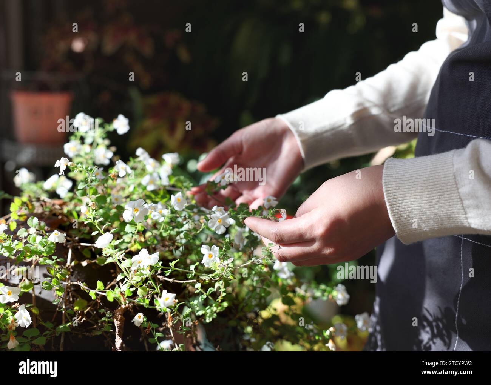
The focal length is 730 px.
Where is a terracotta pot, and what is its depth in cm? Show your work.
Position in the image: (39, 115)
Endpoints: (14, 123), (70, 107)
Span in pixels = sqrt((70 - 14)^2 + (123 - 107)^2) = 58 px
True span: about 14.2 cm
Depth = focal length * true span / span in pixels = 730 * 14.2 / 58 = 178.7 cm
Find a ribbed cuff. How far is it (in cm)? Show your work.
Position in the image: (423, 197)
Endpoints: (406, 159), (440, 236)
Span in pixels = sqrt((440 - 406)^2 + (236 - 159)^2) = 84 px
True span: about 7.5 cm
Depth = focal length * true span / span in pixels = 730 * 7.5 / 84 = 65.2 cm
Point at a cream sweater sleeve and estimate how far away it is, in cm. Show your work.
Position in the image: (374, 102)
Endpoints: (302, 155), (466, 36)
Span in pixels = sqrt((466 - 302)^2 + (155 - 36)^2) = 203 px
True span: about 24.0 cm
Depth = focal length * true span / span in pixels = 730 * 24.0 / 203 = 86.3 cm
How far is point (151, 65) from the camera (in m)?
2.03
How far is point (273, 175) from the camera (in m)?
0.87
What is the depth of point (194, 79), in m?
2.00
